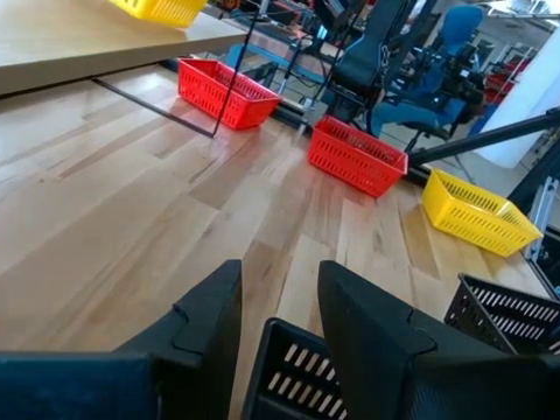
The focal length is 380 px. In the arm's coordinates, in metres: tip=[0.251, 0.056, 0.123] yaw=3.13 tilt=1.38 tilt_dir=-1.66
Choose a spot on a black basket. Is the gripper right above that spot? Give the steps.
Black basket: pixel (527, 324)
Where the gripper would land: below the image
Offset right in the image ≈ 0.340 m
Offset up in the image ≈ 0.189 m
Image right, in the arm's axes = (cos(yaw), sin(yaw)) = (cos(3.13), sin(3.13)) = (-1.000, 0.012)
Image up, in the arm's axes = (-sin(yaw), cos(yaw)) = (-0.012, -1.000)
Move = offset right * image right + offset up * image up = 0.340 * (-1.000, 0.012) + 0.189 * (-0.012, -1.000) = (-0.342, -0.185) m
New position = tip + move = (0.251, 0.056) + (-0.342, -0.185) = (-0.091, -0.129) m
Length of the move = sqrt((-0.342)^2 + (-0.185)^2) = 0.389 m
Lined up (within 0.02 m)? 0.389 >= 0.02, so no
